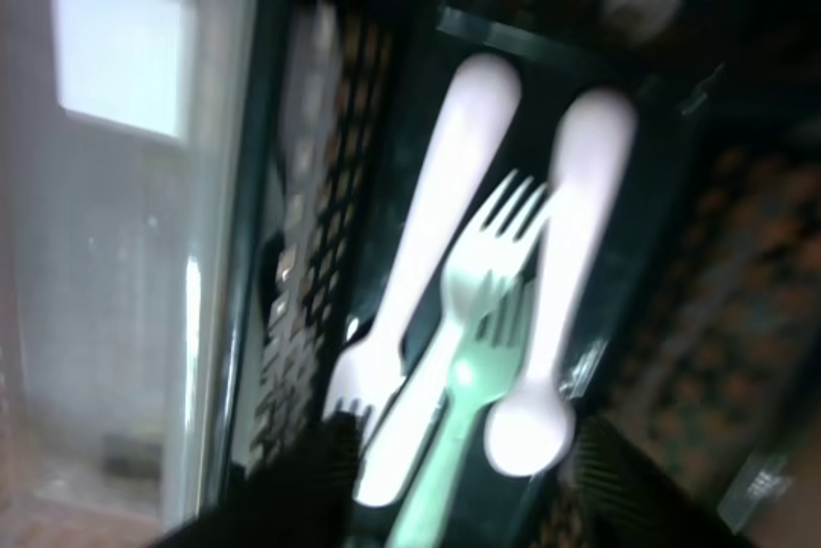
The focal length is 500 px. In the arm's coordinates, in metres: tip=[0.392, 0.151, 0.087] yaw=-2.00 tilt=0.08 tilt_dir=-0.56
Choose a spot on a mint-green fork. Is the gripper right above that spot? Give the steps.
Mint-green fork: pixel (482, 372)
Where the gripper would land: (465, 284)
Offset right in the picture ≈ 0.006 m
Offset up in the picture ≈ -0.036 m
Picture right, in the arm's axes = (cos(yaw), sin(yaw)) = (cos(-2.00), sin(-2.00)) = (-0.416, -0.909)
Picture up, in the arm's axes = (-sin(yaw), cos(yaw)) = (0.909, -0.416)
Move = offset right × picture right + offset up × picture up = 0.006 × (-0.416, -0.909) + (-0.036) × (0.909, -0.416) = (-0.035, 0.010) m
Goal = tip + move = (0.392, 0.151) + (-0.035, 0.010) = (0.357, 0.161) m
Distance to move = √((-0.035)² + 0.010²) = 0.036 m
Lined up (within 0.02 m)? 0.036 ≥ 0.02, so no
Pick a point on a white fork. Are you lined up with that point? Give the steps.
White fork: pixel (490, 253)
Where the gripper would land: (465, 284)
Offset right in the picture ≈ 0.008 m
Offset up in the picture ≈ 0.011 m
Picture right, in the arm's axes = (cos(yaw), sin(yaw)) = (cos(-2.00), sin(-2.00)) = (-0.416, -0.909)
Picture up, in the arm's axes = (-sin(yaw), cos(yaw)) = (0.909, -0.416)
Move = offset right × picture right + offset up × picture up = 0.008 × (-0.416, -0.909) + 0.011 × (0.909, -0.416) = (0.007, -0.012) m
Goal = tip + move = (0.392, 0.151) + (0.007, -0.012) = (0.399, 0.139) m
Distance to move = √(0.007² + (-0.012)²) = 0.014 m
Lined up (within 0.02 m)? 0.014 < 0.02, so yes
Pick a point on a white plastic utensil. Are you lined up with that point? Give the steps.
White plastic utensil: pixel (529, 419)
Where the gripper would land: (465, 284)
Offset right in the picture ≈ 0.026 m
Offset up in the picture ≈ -0.060 m
Picture right, in the arm's axes = (cos(yaw), sin(yaw)) = (cos(-2.00), sin(-2.00)) = (-0.416, -0.909)
Picture up, in the arm's axes = (-sin(yaw), cos(yaw)) = (0.909, -0.416)
Move = offset right × picture right + offset up × picture up = 0.026 × (-0.416, -0.909) + (-0.060) × (0.909, -0.416) = (-0.065, 0.001) m
Goal = tip + move = (0.392, 0.151) + (-0.065, 0.001) = (0.327, 0.152) m
Distance to move = √((-0.065)² + 0.001²) = 0.065 m
Lined up (within 0.02 m)? 0.065 ≥ 0.02, so no
